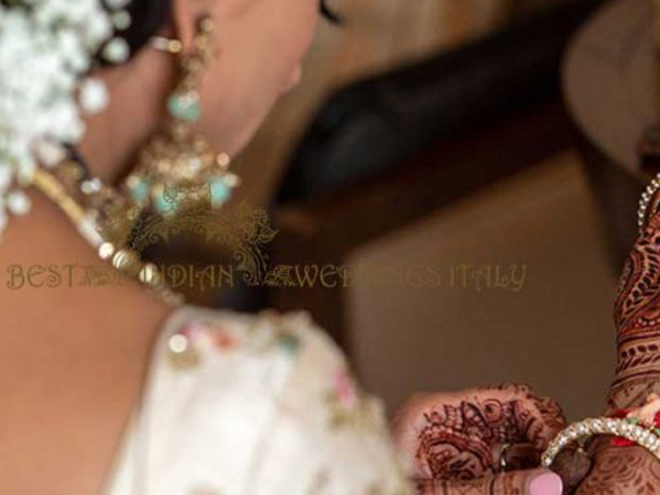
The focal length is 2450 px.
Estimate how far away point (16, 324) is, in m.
0.883
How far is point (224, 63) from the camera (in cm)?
99.2
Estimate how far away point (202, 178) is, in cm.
101.2
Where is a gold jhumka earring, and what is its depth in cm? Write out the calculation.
Position in the image: (180, 142)
Edges: (175, 212), (200, 18)
Apparent span = sqrt((200 - 175)**2 + (212 - 18)**2) = 196 px
Actual span ~ 8.1 cm
Distance = focal length * actual span / apparent span = 2450 * 8.1 / 196 = 101.2 cm
